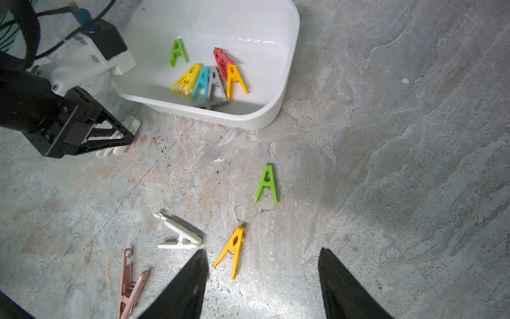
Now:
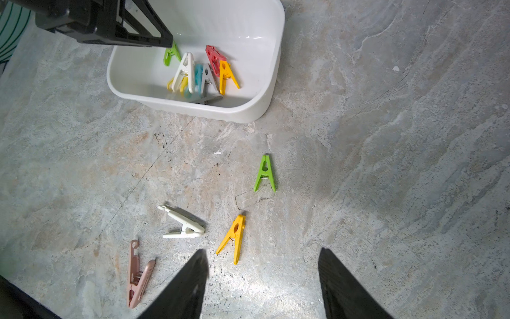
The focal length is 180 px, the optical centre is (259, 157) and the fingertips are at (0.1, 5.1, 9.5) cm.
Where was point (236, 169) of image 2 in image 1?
[236, 178]
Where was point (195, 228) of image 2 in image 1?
[192, 239]
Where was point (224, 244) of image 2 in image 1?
[222, 257]
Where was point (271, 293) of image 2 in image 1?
[270, 311]
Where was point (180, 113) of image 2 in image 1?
[183, 116]
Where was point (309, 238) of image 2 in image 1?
[311, 254]
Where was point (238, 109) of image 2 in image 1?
[247, 117]
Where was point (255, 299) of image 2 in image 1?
[253, 317]
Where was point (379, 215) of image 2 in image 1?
[385, 233]
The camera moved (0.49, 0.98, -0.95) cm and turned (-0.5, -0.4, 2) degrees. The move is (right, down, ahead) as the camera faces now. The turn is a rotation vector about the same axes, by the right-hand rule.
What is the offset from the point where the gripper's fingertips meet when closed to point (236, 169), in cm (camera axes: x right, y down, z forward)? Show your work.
Same point in image 1: (236, 178)
Lens distortion: small
Corrected for the turn = (236, 178) rotated by (0.5, 0.4, -2) degrees = (238, 177)
Disparity in y = 177 - 169 = 8 px, too small to triangulate
Depth: about 26.1 cm
Right of the camera: about -3.4 cm
Down from the camera: about 1.6 cm
Offset = (right, down, depth) - fingertips = (-3.4, 1.6, 26.1) - (0.1, 5.1, 9.5) = (-3.5, -3.5, 16.6) cm
Is that point where the fingertips would close? no
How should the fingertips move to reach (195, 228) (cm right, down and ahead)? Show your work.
Same point in image 1: (192, 239)
Lens distortion: small
Corrected for the turn = (192, 239) rotated by (0.5, 0.4, -2) degrees = (197, 239)
Disparity in y = 239 - 228 = 11 px
Pixels from centre = 239 - 157 = 82 px
Depth = (focal length * move down - pixels from centre * move ahead) / disparity = (180 * 0.98 - 82 * (-0.95)) / 11 = (176.4 - (-77.9)) / 11 = 254.3 / 11 = 23.1 cm
Right of the camera: about -8.2 cm
Down from the camera: about 8.6 cm
Offset = (right, down, depth) - fingertips = (-8.2, 8.6, 23.1) - (0.1, 5.1, 9.5) = (-8.3, 3.5, 13.6) cm
Is that point where the fingertips would close? no
